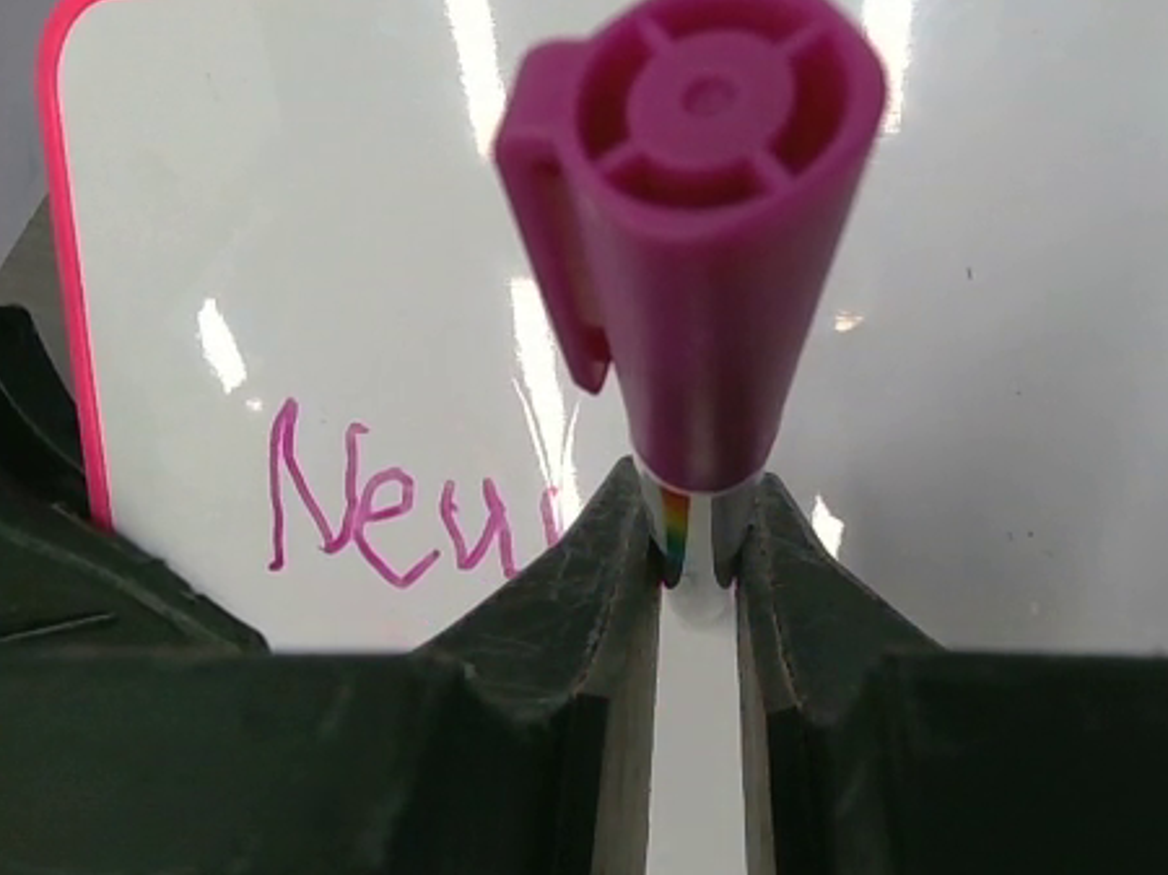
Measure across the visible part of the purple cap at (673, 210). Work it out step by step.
Actual size ≈ 1.7 cm
Edge pixels: (498, 152), (830, 263)
Size in pixels = √((830 − 498)² + (263 − 152)²) = 350 px
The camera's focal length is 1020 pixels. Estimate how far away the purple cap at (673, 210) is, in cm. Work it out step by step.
Distance from the camera = focal length × actual size / size in pixels = 1020 × 1.7 / 350 = 5.0 cm
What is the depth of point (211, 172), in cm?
21.6
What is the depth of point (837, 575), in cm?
10.1
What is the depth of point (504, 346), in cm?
20.0
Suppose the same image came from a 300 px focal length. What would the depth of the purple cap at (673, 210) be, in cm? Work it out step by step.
Distance from the camera = focal length × actual size / size in pixels = 300 × 1.7 / 350 = 1.5 cm
